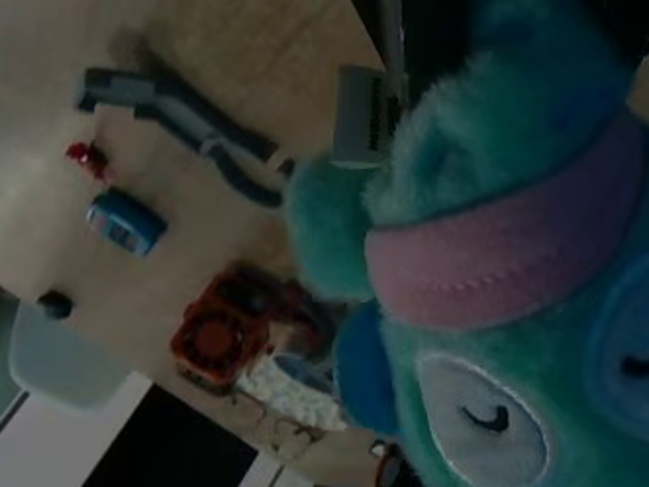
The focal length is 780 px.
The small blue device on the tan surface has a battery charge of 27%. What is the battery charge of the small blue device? The small blue device has a battery charge of 27%.
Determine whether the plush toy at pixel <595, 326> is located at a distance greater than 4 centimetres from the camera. Yep
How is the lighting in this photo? Dim and rather dark
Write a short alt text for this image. A fuzzy teal plush toy with a pink band fills the right side, with assorted objects on a tan surface behind it.
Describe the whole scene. A large teal plush toy with a pink band and a stitched closed eye is close to the camera on the right. Behind it, a tan surface holds a grey tool-like object, a small red figure, a blue device, a reddish-orange object with a round fan-like part and a pair of glasses. A translucent container and a black and white area are at the lower left.
